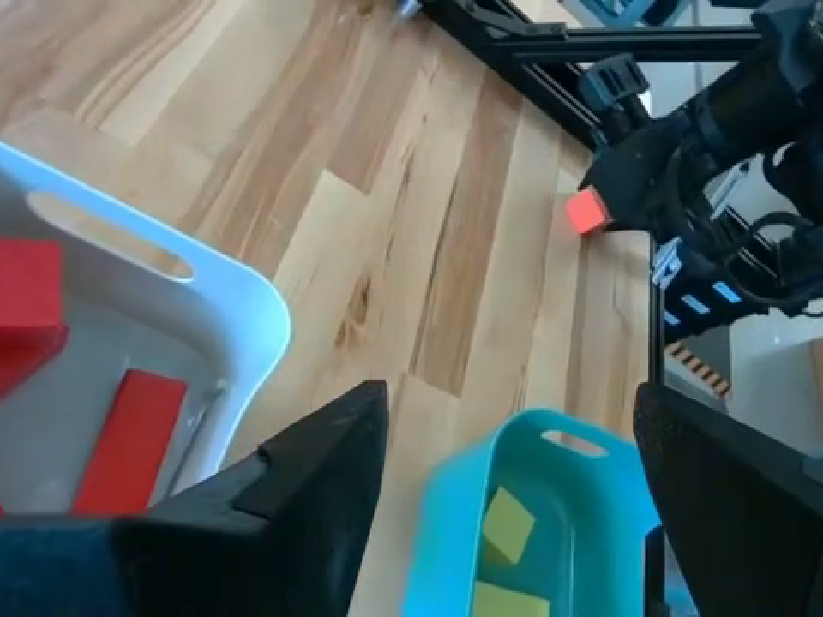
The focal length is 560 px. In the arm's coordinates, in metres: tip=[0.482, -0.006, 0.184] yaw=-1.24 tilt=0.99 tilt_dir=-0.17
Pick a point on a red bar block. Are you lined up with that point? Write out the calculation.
Red bar block: pixel (0, 305)
Spot straight below the gripper: (242, 515)
Error right in the picture ~ -0.100 m
Error up in the picture ~ 0.048 m
Picture right, in the arm's axes = (cos(yaw), sin(yaw)) = (cos(-1.24), sin(-1.24)) = (0.325, -0.946)
Picture up, in the arm's axes = (-sin(yaw), cos(yaw)) = (0.946, 0.325)
Move = error right * picture right + error up * picture up = -0.100 * (0.325, -0.946) + 0.048 * (0.946, 0.325) = (0.013, 0.110) m
Goal = tip + move = (0.482, -0.006) + (0.013, 0.110) = (0.495, 0.104) m
Distance to move = sqrt(0.013**2 + 0.110**2) = 0.111 m
Lined up (within 0.02 m)? 0.111 >= 0.02, so no
